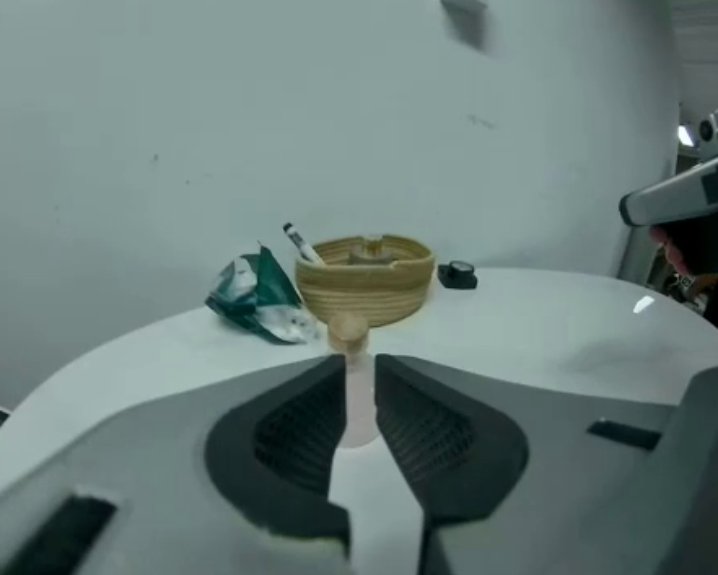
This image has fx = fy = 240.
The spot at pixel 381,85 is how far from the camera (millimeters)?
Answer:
About 317 millimeters from the camera.
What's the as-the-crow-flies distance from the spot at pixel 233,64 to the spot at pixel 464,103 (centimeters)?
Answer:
~41.5 centimeters
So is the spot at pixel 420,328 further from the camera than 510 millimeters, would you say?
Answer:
no
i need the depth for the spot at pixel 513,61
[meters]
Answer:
Estimated at 0.330 meters.
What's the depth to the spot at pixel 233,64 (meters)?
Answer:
0.250 meters from the camera.
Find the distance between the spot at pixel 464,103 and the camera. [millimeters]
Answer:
I'd say 360 millimeters.
